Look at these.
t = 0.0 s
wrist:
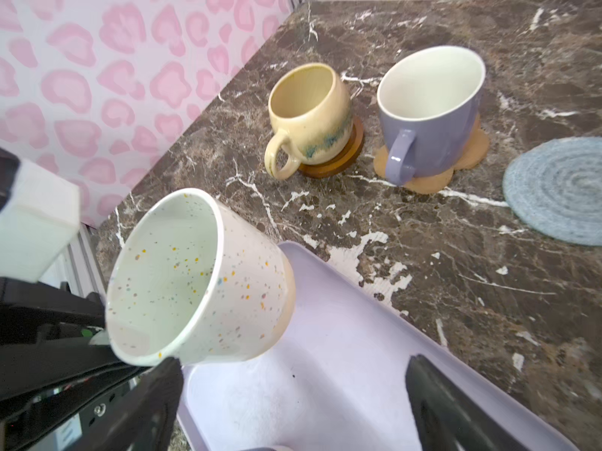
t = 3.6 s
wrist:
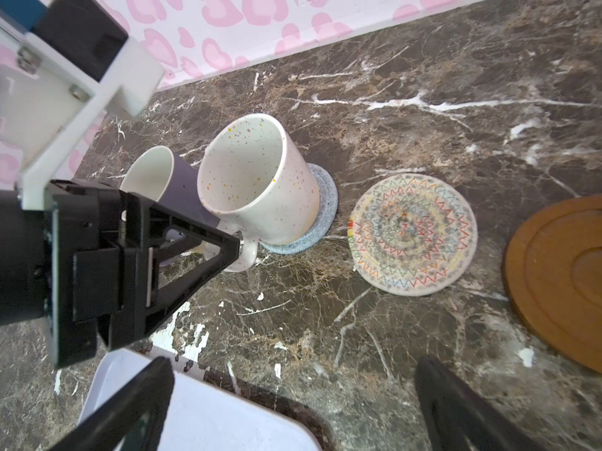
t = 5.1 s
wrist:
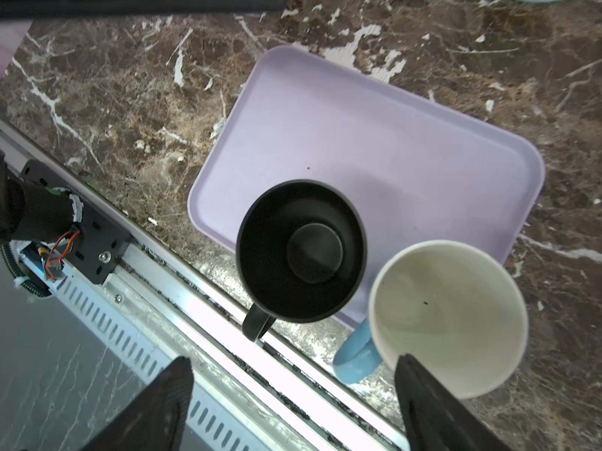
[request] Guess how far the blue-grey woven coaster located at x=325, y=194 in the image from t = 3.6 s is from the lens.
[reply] The range from the camera to the blue-grey woven coaster located at x=325, y=194 in the image from t = 3.6 s is 27.7 centimeters.
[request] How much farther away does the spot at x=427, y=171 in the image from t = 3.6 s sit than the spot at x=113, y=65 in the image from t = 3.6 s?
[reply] Along the optical axis, the spot at x=427, y=171 in the image from t = 3.6 s is offset behind the spot at x=113, y=65 in the image from t = 3.6 s by 13.3 centimeters.
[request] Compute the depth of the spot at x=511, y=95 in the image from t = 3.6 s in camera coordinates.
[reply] In camera coordinates, the spot at x=511, y=95 in the image from t = 3.6 s has a depth of 24.1 centimeters.
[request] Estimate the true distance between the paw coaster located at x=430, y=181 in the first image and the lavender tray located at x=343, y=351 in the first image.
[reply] The real-world distance between the paw coaster located at x=430, y=181 in the first image and the lavender tray located at x=343, y=351 in the first image is approximately 19.4 centimeters.
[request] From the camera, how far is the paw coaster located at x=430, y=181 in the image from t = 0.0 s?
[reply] The camera's distance to the paw coaster located at x=430, y=181 in the image from t = 0.0 s comes out to 28.7 centimeters.
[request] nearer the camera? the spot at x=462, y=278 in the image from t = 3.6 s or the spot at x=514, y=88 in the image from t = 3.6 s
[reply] Checking the spot at x=462, y=278 in the image from t = 3.6 s against the spot at x=514, y=88 in the image from t = 3.6 s, the one with less depth is the spot at x=462, y=278 in the image from t = 3.6 s.
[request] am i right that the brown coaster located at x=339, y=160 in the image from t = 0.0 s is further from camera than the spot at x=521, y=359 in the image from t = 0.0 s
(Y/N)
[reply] Y
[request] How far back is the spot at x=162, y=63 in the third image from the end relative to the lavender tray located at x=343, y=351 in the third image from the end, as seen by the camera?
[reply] Relative to the lavender tray located at x=343, y=351 in the third image from the end, the spot at x=162, y=63 in the third image from the end is further back by 28.3 centimeters.
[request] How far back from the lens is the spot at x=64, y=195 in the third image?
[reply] The camera sees the spot at x=64, y=195 in the third image at a depth of 30.2 centimeters.
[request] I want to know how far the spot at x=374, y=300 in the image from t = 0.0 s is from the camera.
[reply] Relative to the camera, the spot at x=374, y=300 in the image from t = 0.0 s sits at a depth of 24.9 centimeters.
